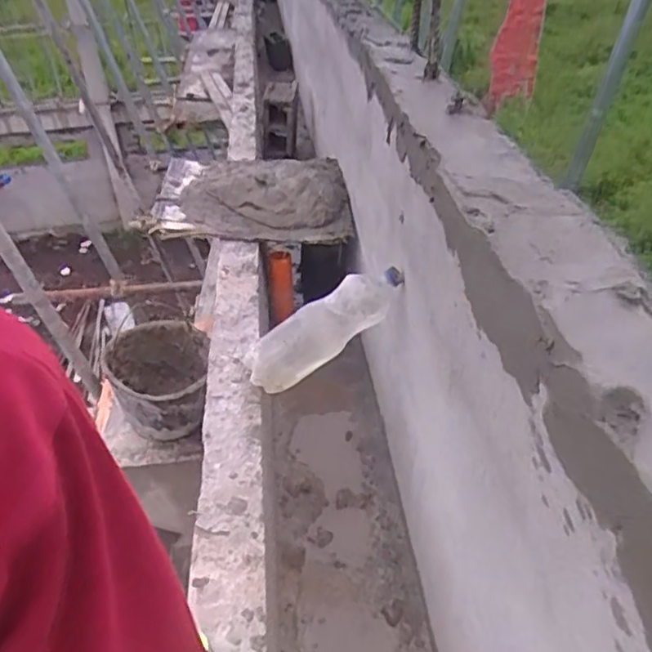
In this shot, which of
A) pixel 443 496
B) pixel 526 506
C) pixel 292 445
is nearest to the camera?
pixel 526 506

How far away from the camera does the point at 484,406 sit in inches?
23.80

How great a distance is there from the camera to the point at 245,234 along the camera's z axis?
4.543 feet

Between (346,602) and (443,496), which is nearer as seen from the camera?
(443,496)

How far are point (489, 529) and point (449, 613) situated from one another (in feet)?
0.878

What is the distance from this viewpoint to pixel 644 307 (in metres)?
0.456

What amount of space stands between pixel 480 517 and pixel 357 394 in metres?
0.713

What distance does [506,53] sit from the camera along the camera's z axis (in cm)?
219.1

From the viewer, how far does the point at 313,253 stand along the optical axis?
1621 mm

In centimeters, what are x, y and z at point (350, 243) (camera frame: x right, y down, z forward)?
(5.8, -19.2, 143.2)

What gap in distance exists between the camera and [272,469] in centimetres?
121.3

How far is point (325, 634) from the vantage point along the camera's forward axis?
97.4 centimetres

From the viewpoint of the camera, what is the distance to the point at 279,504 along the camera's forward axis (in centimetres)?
117.1

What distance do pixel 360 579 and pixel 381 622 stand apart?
0.079m

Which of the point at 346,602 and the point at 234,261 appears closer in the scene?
the point at 346,602

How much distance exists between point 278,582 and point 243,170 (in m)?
0.979

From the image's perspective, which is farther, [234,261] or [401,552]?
[234,261]

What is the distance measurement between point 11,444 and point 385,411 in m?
1.141

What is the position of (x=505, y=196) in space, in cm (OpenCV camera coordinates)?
(17.6, -12.7, 60.7)

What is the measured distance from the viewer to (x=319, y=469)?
1.236 metres

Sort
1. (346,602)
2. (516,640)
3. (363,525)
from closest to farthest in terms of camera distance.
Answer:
(516,640) < (346,602) < (363,525)

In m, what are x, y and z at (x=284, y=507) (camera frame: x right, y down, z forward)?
(-0.078, 0.343, 1.164)

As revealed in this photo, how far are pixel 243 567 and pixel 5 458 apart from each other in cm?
64.3
